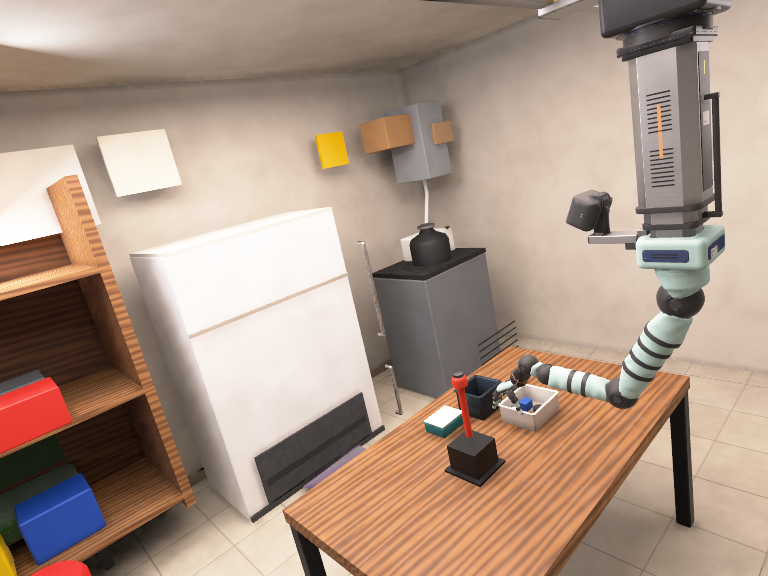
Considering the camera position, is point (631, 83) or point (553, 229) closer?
point (631, 83)

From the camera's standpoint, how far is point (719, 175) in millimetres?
1177

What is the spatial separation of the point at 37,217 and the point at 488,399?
2.903 m

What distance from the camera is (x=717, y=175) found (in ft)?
3.866

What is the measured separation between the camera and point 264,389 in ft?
10.634

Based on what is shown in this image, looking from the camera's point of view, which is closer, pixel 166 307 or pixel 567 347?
pixel 166 307

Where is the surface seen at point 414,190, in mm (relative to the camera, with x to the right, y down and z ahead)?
(345, -1102, 5435)

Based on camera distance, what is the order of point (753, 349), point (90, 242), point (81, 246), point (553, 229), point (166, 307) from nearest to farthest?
point (90, 242) → point (81, 246) → point (166, 307) → point (753, 349) → point (553, 229)

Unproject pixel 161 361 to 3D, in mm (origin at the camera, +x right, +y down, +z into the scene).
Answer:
(-1710, 565, 3697)

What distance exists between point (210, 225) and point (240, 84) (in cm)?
121.0

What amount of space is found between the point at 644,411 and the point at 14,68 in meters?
3.636

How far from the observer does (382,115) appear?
16.591 feet

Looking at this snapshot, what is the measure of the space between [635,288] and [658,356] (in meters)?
3.069

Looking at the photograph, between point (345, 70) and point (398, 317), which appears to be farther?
point (345, 70)

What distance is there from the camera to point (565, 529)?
1.594 meters

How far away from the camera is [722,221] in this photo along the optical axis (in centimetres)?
351.7

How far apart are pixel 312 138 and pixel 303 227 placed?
4.876 ft

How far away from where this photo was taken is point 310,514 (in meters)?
1.923

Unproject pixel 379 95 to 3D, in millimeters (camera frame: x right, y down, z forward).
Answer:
(-47, -2007, 5015)

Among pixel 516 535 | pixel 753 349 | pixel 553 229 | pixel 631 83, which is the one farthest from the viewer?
pixel 553 229

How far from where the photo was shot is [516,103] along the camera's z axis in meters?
4.364

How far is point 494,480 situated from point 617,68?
3318 mm

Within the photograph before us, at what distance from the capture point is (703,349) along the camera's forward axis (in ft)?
12.783
